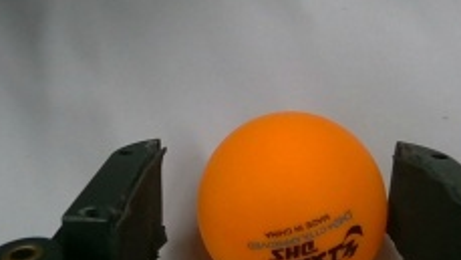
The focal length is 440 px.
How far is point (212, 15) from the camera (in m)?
0.154
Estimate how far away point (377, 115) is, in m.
0.131
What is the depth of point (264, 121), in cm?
9.1
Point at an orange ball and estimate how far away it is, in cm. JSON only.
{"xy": [290, 190], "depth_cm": 7.8}
